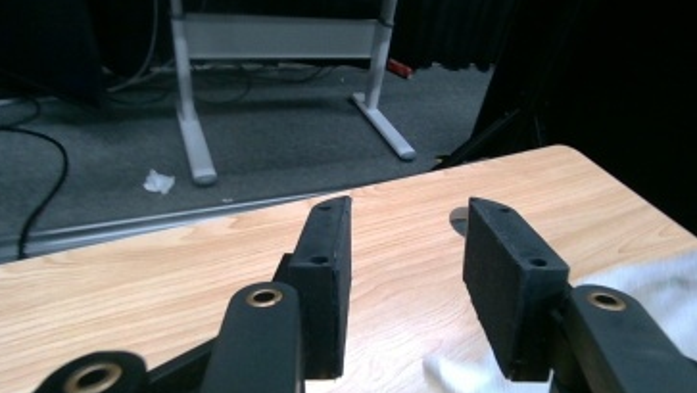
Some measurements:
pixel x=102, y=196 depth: 124 cm
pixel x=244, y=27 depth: 146 cm
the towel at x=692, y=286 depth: 36 cm
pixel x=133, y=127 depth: 152 cm
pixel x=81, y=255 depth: 32 cm
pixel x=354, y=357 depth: 29 cm
